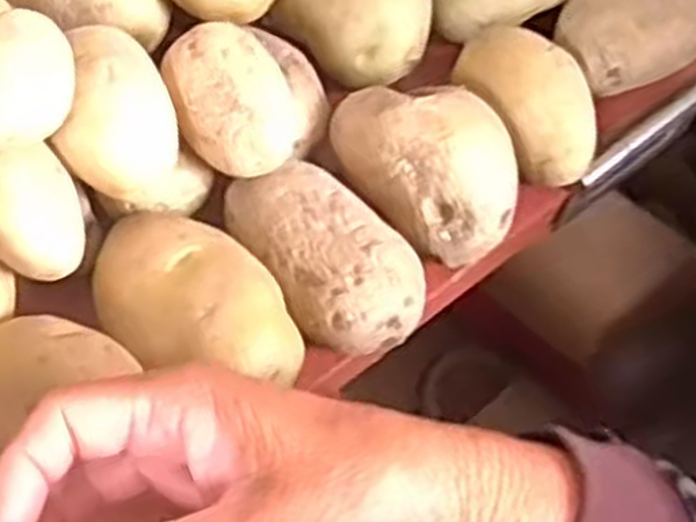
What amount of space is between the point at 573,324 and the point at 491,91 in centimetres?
31.9

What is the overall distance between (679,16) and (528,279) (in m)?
0.300

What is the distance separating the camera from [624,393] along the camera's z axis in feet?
2.107

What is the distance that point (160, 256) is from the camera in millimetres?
382

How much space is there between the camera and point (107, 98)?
36.9cm

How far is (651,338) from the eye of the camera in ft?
2.055

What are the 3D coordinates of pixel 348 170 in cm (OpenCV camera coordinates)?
(-0.2, -4.1, 44.9)

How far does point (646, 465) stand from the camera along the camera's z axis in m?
0.312

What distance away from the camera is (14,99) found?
358 millimetres

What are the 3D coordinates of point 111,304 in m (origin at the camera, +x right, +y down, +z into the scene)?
(-0.093, 0.018, 0.382)

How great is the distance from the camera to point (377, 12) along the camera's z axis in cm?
46.0

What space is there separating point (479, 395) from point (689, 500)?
0.557 metres

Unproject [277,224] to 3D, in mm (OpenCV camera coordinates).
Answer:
(-30, -15, 407)

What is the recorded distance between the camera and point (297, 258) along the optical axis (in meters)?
0.403

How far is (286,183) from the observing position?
0.414 m

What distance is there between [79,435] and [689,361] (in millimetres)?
424
